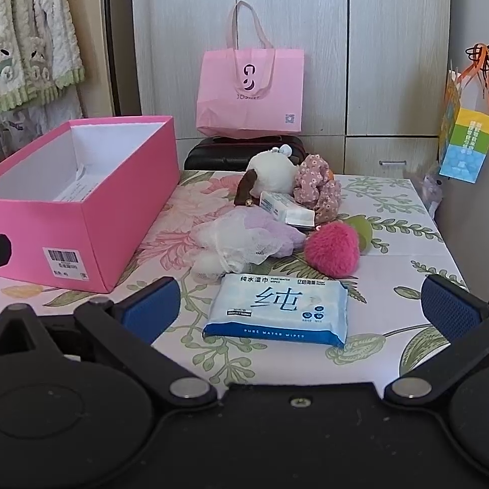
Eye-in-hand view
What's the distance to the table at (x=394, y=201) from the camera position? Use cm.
Roughly 55.1 centimetres.
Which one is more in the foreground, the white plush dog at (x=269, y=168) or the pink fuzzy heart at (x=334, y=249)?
The pink fuzzy heart.
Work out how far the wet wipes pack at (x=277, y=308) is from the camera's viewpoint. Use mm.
Roughly 316 millimetres.
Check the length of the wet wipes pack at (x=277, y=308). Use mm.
Roughly 124 millimetres.
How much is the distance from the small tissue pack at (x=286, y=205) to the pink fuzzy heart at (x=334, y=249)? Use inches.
Roughly 4.1 inches.
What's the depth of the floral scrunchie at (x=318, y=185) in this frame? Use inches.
Roughly 18.9 inches.
